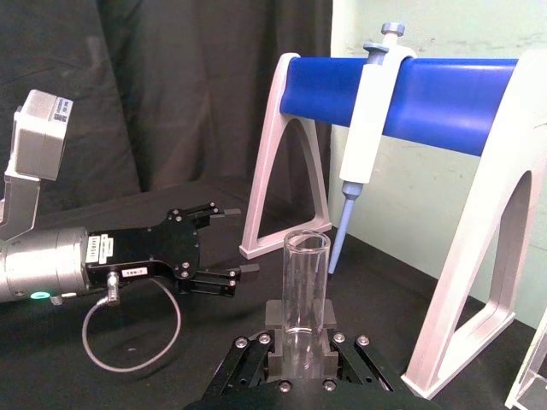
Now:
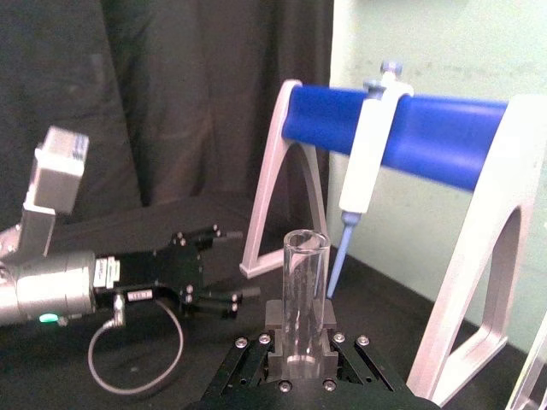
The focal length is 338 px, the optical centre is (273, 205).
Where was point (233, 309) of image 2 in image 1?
[231, 285]
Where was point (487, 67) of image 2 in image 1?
[493, 39]
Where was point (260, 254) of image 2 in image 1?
[259, 236]
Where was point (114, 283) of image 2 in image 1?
[107, 258]
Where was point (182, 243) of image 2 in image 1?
[178, 219]
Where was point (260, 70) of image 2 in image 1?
[258, 50]
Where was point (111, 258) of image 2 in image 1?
[104, 235]
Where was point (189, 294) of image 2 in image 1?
[185, 269]
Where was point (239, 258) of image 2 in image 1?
[239, 239]
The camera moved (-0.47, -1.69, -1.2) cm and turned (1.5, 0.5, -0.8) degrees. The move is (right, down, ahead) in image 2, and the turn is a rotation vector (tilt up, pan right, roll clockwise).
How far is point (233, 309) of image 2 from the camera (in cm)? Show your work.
Same point in image 1: (231, 285)
Lens distortion: small
With the camera's turn undone = (231, 285) rotated by (-1.5, -0.5, 0.8) degrees = (227, 294)
Disparity in y = 294 − 309 = -15 px
Pixels from centre = 294 − 205 = 89 px
Depth = (focal length × move down − pixels from centre × move ahead) / disparity = (338 × (-1.69) − 89 × (-1.2)) / (-15) = (-571.22 − (-106.8)) / (-15) = -464.42 / (-15) = 31.0 cm
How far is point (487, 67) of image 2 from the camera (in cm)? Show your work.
Same point in image 1: (493, 39)
Lens distortion: small
With the camera's turn undone = (493, 39) rotated by (-1.5, -0.5, 0.8) degrees = (488, 54)
Disparity in y = 54 − 67 = -13 px
Pixels from centre = 54 − 205 = -151 px
Depth = (focal length × move down − pixels from centre × move ahead) / disparity = (338 × (-1.69) − (-151) × (-1.2)) / (-13) = (-571.22 − 181.2) / (-13) = -752.42 / (-13) = 57.9 cm
